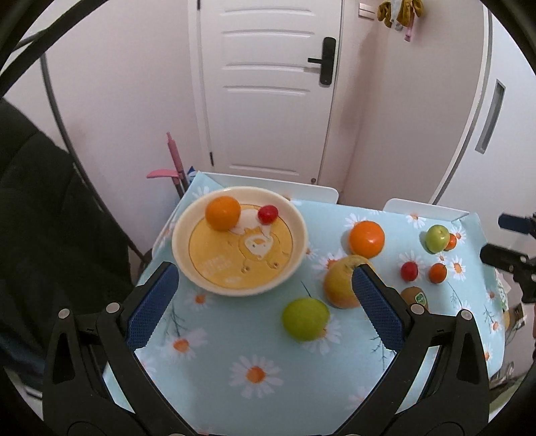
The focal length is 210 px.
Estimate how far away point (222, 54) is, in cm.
89.6
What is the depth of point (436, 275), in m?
0.242
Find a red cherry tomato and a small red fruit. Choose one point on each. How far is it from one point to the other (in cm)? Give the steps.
Red cherry tomato: at (267, 214), depth ≈ 32.9 cm
Small red fruit: at (410, 270), depth ≈ 25.2 cm
Gap across the image ≈ 24.0 cm
Depth gap = 32.9 - 25.2 = 7.7 cm
Straight-line distance = √(gap across the image² + depth gap²) = √(24.0² + 7.7²) = 25.2 cm
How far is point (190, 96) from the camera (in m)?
1.031
